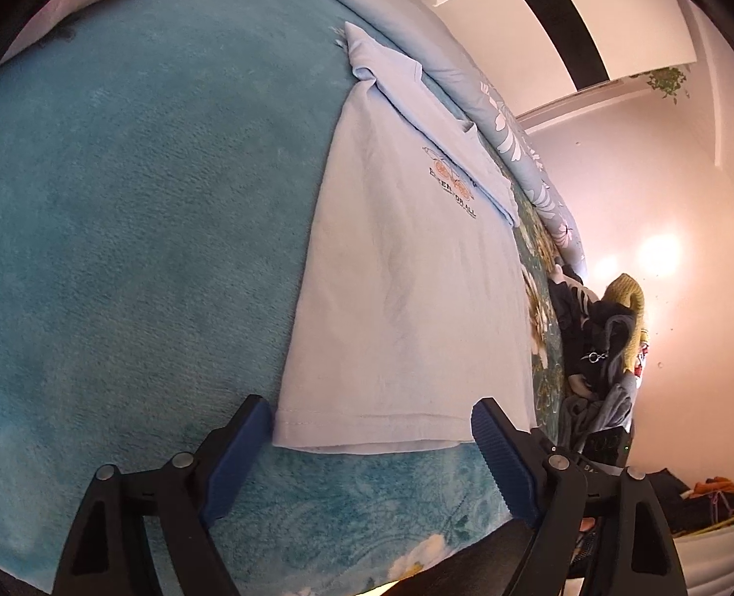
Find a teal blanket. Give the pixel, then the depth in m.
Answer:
(134, 227), 0.085 m

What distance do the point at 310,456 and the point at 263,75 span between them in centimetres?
22.8

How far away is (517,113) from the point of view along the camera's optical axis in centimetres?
152.6

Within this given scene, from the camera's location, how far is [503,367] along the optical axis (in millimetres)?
279

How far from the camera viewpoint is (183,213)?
0.102 meters

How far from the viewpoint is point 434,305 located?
0.701 ft

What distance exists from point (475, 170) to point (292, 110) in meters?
0.310

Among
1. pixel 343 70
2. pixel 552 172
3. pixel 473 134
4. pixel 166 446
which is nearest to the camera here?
pixel 166 446

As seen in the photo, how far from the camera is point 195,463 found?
0.208 ft

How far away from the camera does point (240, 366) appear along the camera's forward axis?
10.4cm

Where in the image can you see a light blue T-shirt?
(403, 285)

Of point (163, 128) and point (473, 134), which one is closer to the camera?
point (163, 128)

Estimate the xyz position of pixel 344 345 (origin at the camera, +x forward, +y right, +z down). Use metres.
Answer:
(0.145, -0.011, 0.023)

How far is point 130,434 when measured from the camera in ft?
0.220

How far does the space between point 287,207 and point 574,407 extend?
23.20 inches

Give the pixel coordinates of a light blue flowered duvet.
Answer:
[521,143]

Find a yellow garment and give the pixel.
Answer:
(633, 326)

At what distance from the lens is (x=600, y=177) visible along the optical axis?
1.967 meters

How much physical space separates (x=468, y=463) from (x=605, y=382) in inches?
16.61

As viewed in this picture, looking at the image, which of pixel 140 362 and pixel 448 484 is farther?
pixel 448 484

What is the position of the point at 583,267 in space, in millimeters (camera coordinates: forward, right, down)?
(977, 869, -137)
